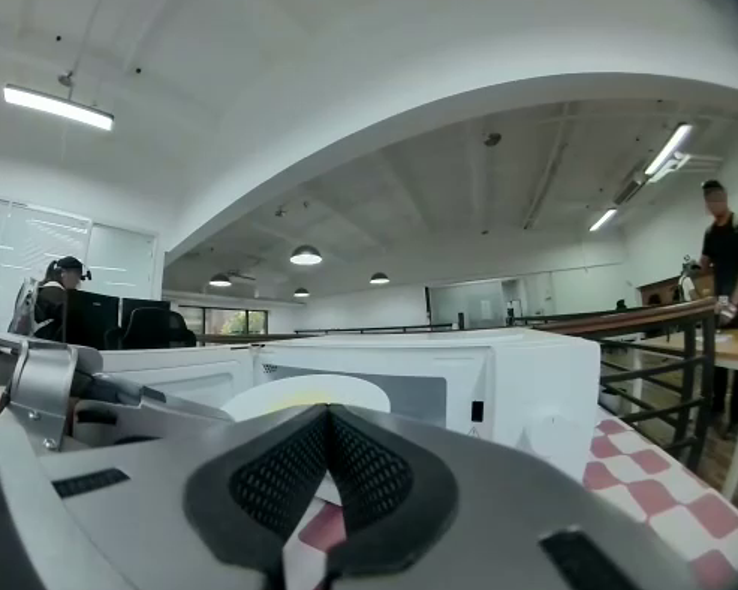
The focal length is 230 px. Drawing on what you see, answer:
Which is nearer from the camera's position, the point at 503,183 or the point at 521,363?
the point at 521,363

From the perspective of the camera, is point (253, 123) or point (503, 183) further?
point (503, 183)

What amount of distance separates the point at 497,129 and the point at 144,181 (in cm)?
498.4

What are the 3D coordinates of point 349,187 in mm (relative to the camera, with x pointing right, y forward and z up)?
(-303, 3743, 1875)

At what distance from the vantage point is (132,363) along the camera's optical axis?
0.17 meters

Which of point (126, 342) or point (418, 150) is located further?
point (418, 150)

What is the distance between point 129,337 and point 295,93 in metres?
2.26

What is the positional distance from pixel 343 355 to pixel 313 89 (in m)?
2.19

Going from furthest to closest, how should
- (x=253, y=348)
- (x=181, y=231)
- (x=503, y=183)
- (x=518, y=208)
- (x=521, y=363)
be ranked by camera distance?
(x=518, y=208), (x=503, y=183), (x=181, y=231), (x=253, y=348), (x=521, y=363)

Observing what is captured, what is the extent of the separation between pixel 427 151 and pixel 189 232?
3.42m

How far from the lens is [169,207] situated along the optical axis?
2440mm

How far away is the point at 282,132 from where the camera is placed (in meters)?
1.55

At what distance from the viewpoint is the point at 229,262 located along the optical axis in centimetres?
535.1

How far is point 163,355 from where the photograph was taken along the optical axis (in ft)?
0.68

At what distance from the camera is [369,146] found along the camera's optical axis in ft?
4.26

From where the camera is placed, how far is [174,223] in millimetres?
2471

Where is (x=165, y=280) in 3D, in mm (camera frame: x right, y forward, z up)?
(-4729, 4025, 361)

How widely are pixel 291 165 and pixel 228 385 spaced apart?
156.0 cm

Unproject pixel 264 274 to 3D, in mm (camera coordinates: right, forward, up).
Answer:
(-2893, 5822, 577)

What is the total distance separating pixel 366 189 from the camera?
12.535 ft

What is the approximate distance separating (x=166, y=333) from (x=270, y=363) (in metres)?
1.07

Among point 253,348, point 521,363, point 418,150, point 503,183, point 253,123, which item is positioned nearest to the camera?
point 521,363

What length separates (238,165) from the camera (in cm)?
180.3
